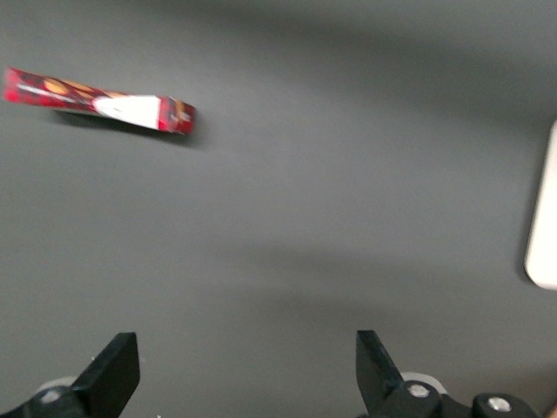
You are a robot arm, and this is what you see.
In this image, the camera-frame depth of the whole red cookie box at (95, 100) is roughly 454 millimeters.
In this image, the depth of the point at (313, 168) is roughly 571 millimeters.
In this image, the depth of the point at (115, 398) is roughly 125 millimeters.
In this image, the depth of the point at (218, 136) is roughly 564 millimeters.
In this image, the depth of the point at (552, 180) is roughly 575 millimeters.
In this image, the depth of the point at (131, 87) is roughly 554 millimeters.
